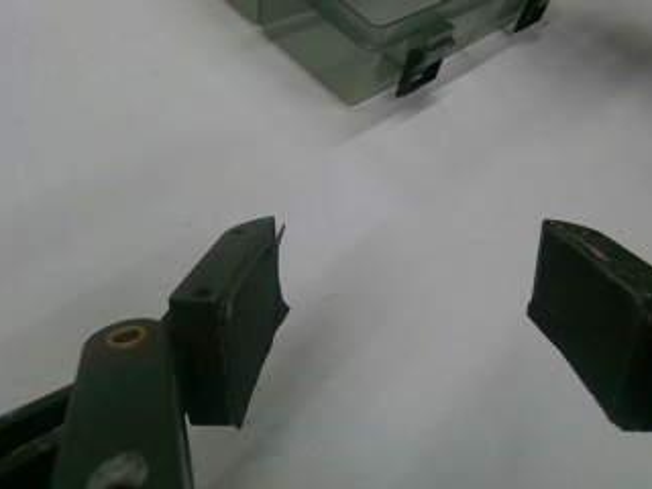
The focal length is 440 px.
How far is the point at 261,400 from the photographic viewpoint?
0.423 feet

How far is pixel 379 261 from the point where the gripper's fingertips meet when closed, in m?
0.051

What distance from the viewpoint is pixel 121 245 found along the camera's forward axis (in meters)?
0.146

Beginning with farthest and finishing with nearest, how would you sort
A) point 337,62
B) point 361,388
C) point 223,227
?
point 337,62
point 223,227
point 361,388

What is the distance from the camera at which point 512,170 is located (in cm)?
20.2

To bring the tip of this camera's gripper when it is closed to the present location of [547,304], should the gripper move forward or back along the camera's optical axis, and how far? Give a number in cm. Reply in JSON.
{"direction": "back", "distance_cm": 1.8}

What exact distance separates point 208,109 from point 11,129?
0.219 feet

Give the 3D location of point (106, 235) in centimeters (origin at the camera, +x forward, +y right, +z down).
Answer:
(14.7, -6.9, -0.3)

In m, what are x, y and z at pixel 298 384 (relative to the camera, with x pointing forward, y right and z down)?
(0.133, -0.008, 0.042)

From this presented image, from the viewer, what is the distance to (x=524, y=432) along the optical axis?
0.451 feet

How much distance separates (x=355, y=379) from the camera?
137 mm

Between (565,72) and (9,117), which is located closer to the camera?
(9,117)

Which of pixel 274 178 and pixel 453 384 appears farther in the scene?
pixel 274 178

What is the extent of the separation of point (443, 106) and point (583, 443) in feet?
0.515

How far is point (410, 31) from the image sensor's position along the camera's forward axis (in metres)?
0.178

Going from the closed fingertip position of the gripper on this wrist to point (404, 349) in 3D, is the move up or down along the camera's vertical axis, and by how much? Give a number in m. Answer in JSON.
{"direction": "down", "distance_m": 0.033}

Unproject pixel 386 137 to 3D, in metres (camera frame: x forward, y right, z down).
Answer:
(0.196, 0.027, -0.048)

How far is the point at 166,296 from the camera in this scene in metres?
0.140

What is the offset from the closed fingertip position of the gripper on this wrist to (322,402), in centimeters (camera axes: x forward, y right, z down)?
(2.1, -2.0, 4.5)

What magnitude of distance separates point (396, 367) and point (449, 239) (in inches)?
2.31

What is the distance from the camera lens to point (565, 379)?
0.150m

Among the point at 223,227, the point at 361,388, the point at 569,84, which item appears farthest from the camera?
the point at 569,84

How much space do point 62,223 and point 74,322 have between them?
35mm

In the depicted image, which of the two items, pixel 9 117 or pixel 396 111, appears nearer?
pixel 9 117

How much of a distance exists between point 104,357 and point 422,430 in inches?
3.91

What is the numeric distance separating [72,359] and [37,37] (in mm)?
136

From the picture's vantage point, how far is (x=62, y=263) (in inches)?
5.47
